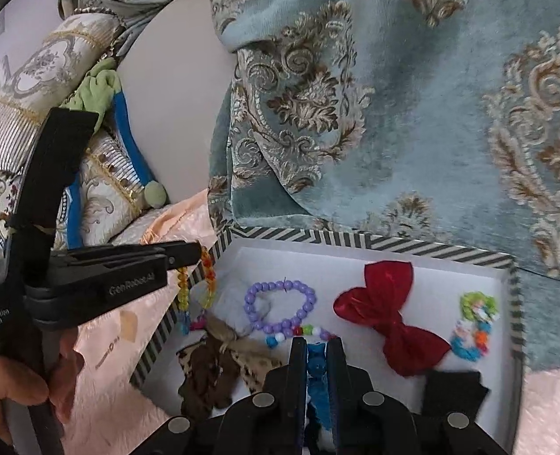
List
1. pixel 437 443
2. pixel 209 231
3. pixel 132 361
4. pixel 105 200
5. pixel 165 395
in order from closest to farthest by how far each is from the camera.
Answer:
pixel 437 443 < pixel 165 395 < pixel 132 361 < pixel 209 231 < pixel 105 200

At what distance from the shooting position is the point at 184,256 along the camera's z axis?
199mm

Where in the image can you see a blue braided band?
(318, 375)

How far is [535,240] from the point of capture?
17.0 centimetres

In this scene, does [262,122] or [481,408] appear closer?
[481,408]

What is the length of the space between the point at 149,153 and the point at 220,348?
626 mm

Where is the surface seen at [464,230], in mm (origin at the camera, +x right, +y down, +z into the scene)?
(174, -4, 219)

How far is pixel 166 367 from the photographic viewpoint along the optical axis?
251mm

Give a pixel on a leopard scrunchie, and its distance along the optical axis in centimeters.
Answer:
(255, 370), 19.1 centimeters

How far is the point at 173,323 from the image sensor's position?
0.275 m

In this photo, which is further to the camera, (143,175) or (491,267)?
(143,175)

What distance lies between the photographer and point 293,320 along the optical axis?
0.808 feet

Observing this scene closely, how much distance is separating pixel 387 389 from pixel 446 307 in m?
0.093

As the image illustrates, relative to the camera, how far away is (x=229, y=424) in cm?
5.9

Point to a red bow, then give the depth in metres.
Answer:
(392, 317), 0.199 metres

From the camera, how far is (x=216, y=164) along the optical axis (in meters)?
0.392

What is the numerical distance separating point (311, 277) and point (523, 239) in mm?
224

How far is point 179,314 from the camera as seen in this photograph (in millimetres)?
282

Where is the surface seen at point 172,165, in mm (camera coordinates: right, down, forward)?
(-266, -162, 632)

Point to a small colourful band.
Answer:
[476,326]

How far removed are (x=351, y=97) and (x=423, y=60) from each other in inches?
3.31

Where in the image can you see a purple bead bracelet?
(281, 304)
